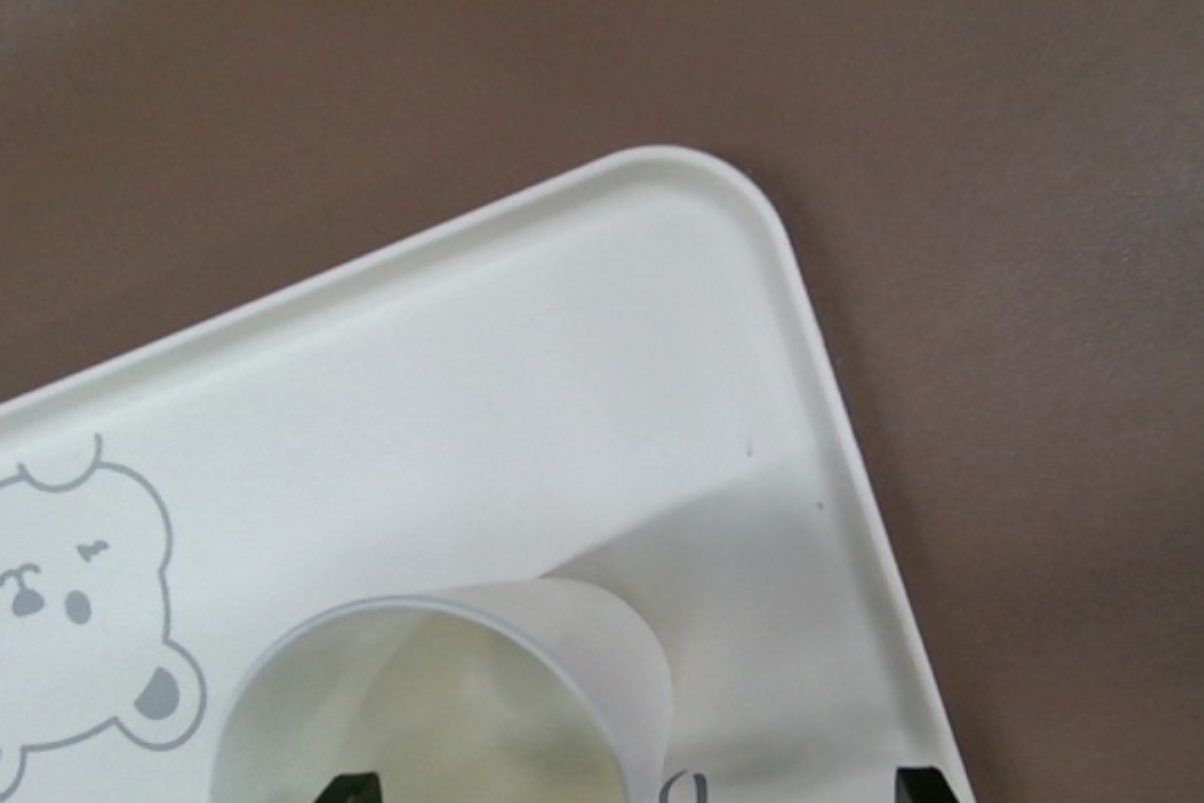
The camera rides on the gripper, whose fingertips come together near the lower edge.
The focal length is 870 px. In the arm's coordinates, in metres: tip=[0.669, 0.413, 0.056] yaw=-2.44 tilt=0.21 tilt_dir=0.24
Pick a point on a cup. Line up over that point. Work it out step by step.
Cup: at (503, 705)
Where the gripper would land: (638, 783)
Gap right in the picture ≈ -0.047 m
Gap up in the picture ≈ -0.002 m
Picture right, in the arm's axes = (cos(yaw), sin(yaw)) = (cos(-2.44), sin(-2.44)) = (-0.764, -0.645)
Picture up, in the arm's axes = (-sin(yaw), cos(yaw)) = (0.645, -0.764)
Move = gap right × picture right + gap up × picture up = -0.047 × (-0.764, -0.645) + (-0.002) × (0.645, -0.764) = (0.035, 0.032) m
Target = tip + move = (0.669, 0.413) + (0.035, 0.032) = (0.704, 0.445) m
Distance to move = √(0.035² + 0.032²) = 0.047 m
Already lined up (within 0.02 m)? 0.047 ≥ 0.02, so no
